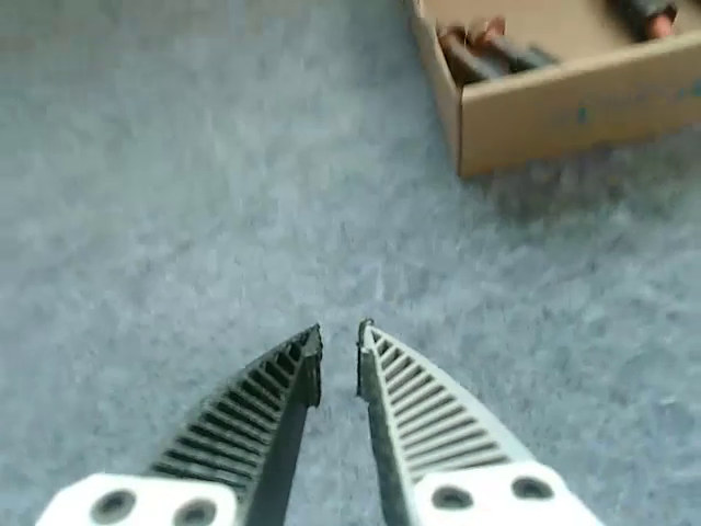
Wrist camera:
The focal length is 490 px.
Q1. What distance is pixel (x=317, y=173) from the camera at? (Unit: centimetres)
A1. 23.5 centimeters

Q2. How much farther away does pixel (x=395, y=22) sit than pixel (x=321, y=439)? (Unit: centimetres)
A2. 8.6 centimeters

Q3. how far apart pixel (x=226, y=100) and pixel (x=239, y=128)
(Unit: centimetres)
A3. 2.3 centimeters

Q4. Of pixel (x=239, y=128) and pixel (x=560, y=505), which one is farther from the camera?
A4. Pixel (x=239, y=128)

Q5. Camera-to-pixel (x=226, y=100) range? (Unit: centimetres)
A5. 26.7 centimeters

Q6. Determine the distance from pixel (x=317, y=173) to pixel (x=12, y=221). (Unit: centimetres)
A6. 16.4 centimeters

